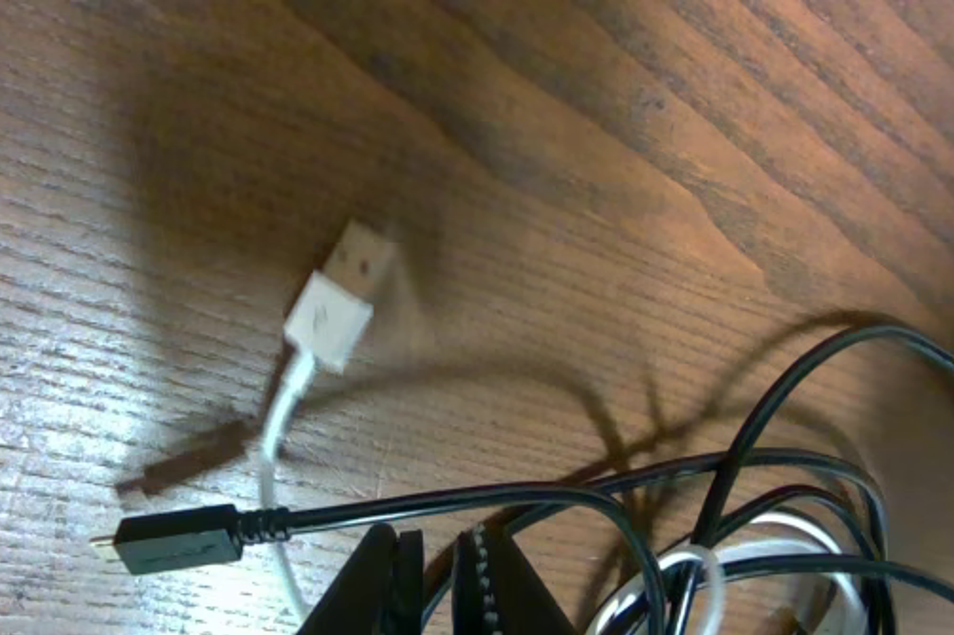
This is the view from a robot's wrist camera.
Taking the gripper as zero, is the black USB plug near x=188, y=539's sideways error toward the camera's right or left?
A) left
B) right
A) left
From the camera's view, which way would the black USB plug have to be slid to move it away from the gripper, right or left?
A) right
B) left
B) left
